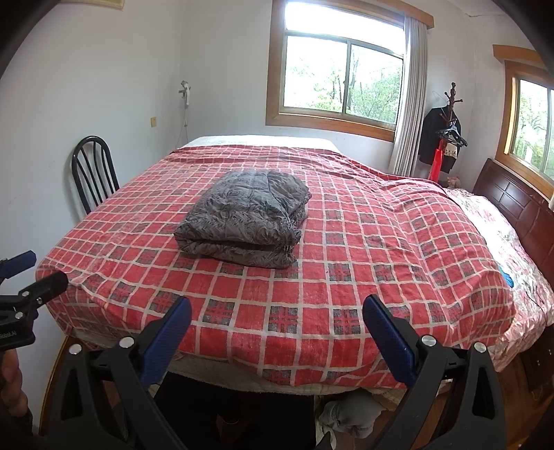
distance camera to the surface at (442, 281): 14.7 inches
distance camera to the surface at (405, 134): 72.4 inches
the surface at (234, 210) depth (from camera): 14.2 inches
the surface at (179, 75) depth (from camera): 65.2 inches
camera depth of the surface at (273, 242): 13.4 inches
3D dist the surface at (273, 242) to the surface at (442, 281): 15.9 inches
